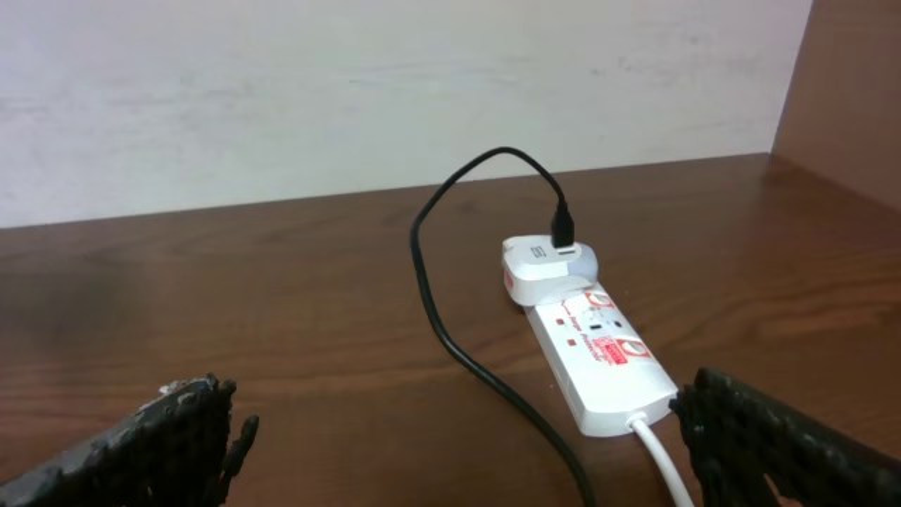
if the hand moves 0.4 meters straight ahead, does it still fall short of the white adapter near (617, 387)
no
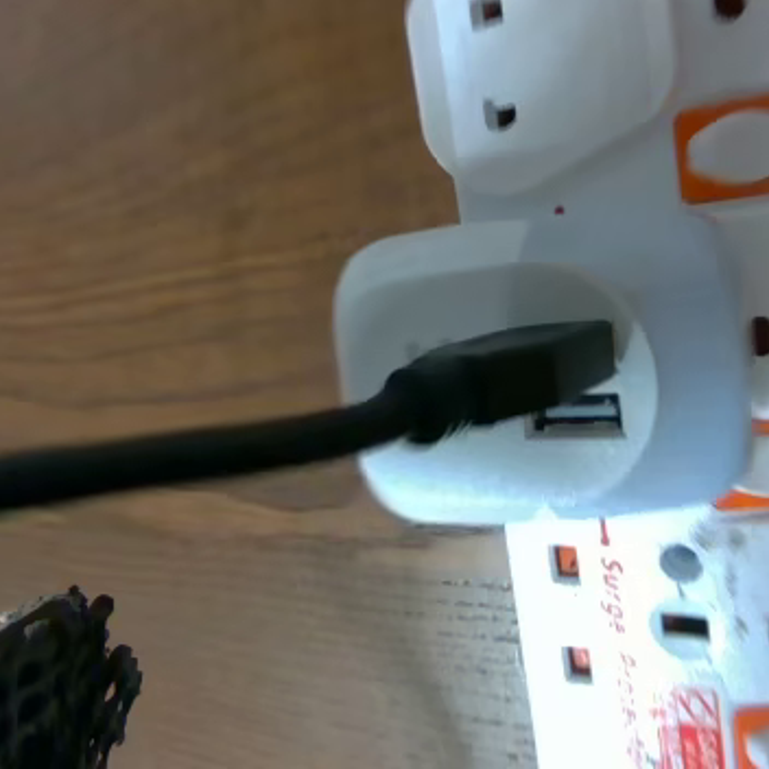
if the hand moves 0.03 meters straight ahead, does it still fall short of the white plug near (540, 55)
yes
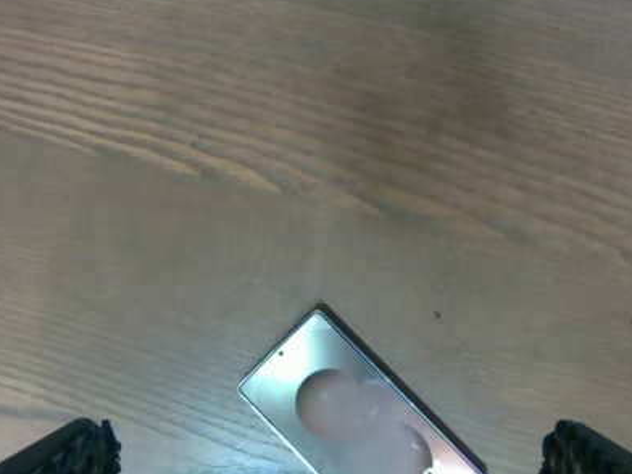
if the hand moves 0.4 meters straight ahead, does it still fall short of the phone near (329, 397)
no
